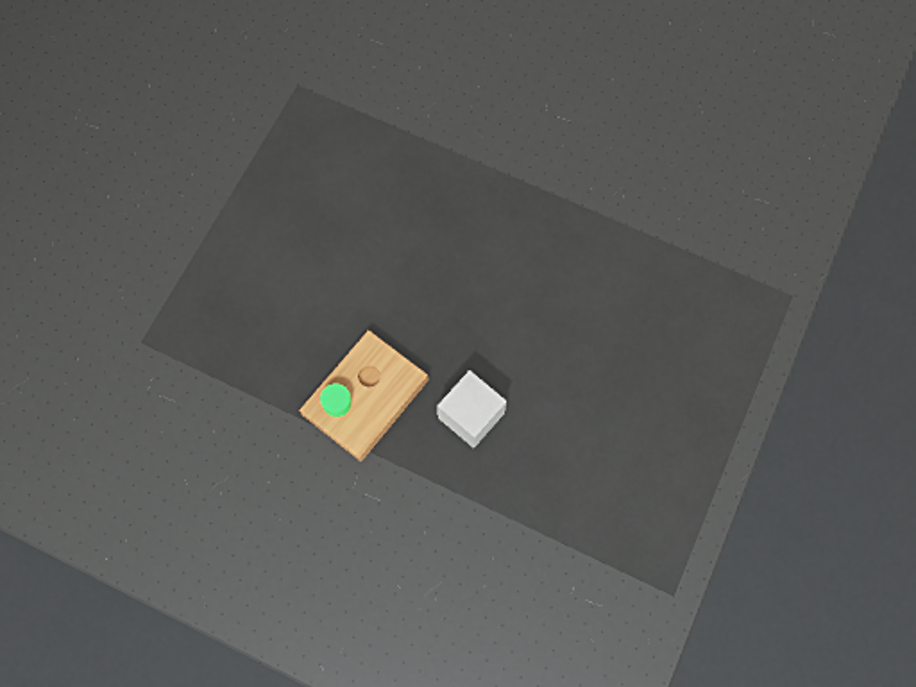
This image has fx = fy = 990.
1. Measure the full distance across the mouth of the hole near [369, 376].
1.7 centimeters
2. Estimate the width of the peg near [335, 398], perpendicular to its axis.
2.2 centimeters
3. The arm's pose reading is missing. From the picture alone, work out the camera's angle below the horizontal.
72°
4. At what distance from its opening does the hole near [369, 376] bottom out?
0.7 centimeters
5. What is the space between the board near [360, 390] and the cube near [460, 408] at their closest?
2.4 centimeters
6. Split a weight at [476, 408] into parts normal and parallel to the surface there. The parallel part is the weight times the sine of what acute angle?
0°
